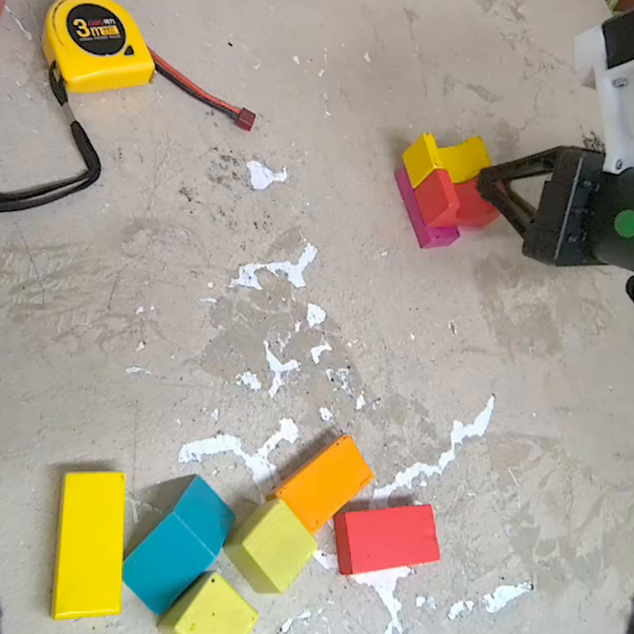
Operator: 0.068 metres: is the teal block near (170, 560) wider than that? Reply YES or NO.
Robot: NO
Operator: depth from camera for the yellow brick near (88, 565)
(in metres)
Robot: 0.283 metres
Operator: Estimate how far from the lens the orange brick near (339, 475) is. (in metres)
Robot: 0.355 metres
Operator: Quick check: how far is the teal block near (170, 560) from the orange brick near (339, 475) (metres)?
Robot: 0.103 metres
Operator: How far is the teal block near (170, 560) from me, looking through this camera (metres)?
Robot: 0.296 metres
